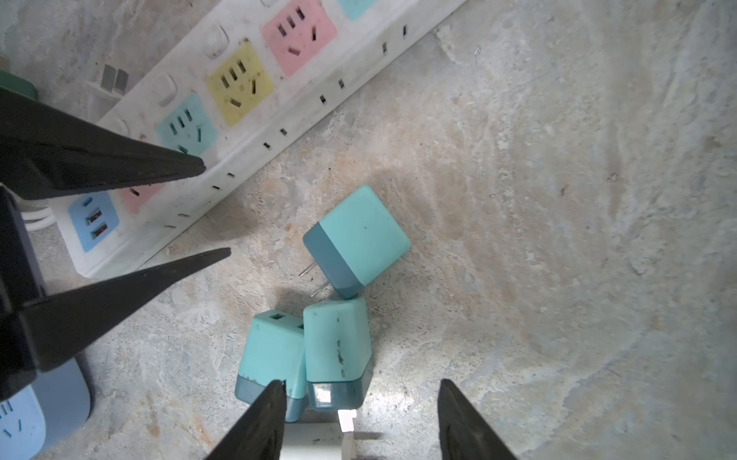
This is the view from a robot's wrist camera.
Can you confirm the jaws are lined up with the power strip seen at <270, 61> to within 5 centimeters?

No

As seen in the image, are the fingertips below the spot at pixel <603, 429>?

No

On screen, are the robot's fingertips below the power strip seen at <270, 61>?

Yes

